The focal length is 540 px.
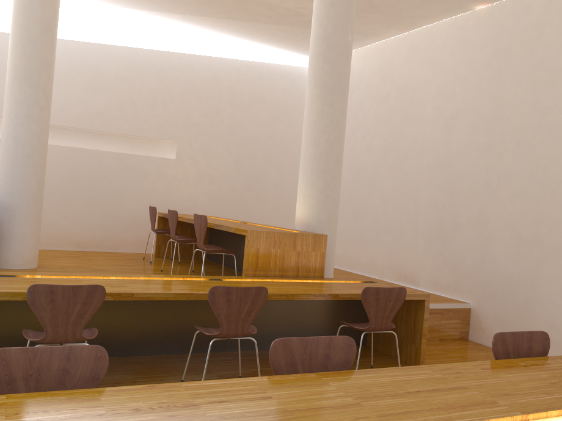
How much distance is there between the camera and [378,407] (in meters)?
1.67

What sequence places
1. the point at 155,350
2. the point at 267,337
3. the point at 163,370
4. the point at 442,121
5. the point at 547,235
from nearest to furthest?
the point at 163,370 → the point at 155,350 → the point at 267,337 → the point at 547,235 → the point at 442,121

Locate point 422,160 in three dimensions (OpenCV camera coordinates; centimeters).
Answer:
(167, -60, 638)

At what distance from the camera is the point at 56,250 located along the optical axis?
23.5 feet

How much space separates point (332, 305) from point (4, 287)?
265 cm

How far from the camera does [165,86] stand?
7.75 meters

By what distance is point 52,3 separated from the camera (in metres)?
5.37

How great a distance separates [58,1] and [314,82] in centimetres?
271

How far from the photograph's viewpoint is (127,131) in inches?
297

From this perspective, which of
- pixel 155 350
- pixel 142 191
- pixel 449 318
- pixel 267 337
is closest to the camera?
pixel 155 350

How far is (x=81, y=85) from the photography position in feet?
23.8

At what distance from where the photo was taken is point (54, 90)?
280 inches

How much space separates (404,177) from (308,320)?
2.74 metres

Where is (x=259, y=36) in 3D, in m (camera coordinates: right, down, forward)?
(-0.31, -2.48, 7.68)

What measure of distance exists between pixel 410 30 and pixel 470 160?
204cm

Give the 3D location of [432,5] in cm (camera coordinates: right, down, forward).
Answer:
(163, -222, 581)

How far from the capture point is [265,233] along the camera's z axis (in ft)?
14.8

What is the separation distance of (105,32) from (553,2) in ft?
18.2

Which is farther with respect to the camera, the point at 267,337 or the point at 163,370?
the point at 267,337

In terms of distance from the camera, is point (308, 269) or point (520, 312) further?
point (520, 312)

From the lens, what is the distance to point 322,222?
525 cm

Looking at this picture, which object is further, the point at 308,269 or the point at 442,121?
the point at 442,121

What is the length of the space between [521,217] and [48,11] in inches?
196
